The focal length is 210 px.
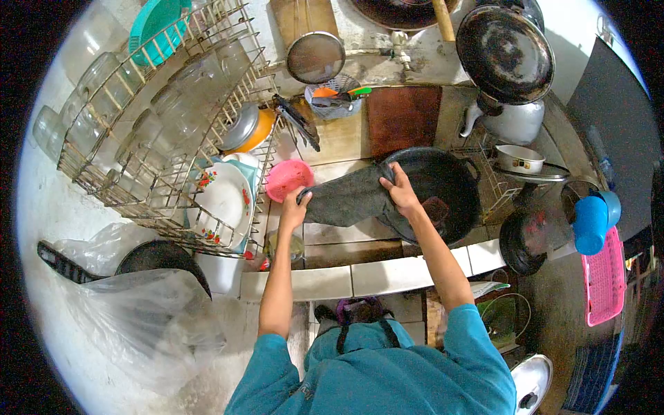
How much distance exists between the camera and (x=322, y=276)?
0.635m

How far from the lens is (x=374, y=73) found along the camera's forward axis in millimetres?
596

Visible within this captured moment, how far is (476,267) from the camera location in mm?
591

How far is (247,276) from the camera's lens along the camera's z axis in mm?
678

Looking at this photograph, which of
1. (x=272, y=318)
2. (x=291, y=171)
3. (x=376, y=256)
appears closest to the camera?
(x=272, y=318)

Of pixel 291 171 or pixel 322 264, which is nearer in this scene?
pixel 322 264

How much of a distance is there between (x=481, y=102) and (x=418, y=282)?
67.3 cm

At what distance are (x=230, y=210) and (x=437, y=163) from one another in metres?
0.707

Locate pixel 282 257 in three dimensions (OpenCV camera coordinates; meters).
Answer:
(-0.135, 0.105, 0.451)

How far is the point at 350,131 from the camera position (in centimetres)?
85.4

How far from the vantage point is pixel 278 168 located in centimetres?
95.0

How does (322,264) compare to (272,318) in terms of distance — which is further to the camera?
(322,264)

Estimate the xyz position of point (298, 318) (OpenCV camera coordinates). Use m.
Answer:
(-0.280, 0.671, 1.178)

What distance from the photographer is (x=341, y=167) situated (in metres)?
1.006

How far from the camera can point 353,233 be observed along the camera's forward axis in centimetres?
86.3

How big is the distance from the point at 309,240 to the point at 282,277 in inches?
17.48

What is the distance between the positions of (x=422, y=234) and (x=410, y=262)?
23.4 cm

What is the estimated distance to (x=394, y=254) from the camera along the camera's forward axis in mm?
816

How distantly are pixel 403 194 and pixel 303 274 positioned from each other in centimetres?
38.9

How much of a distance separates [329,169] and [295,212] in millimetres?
554

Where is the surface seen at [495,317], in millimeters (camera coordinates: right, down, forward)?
(604, 428, 603)

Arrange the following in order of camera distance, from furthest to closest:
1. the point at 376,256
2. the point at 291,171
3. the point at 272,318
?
the point at 291,171
the point at 376,256
the point at 272,318
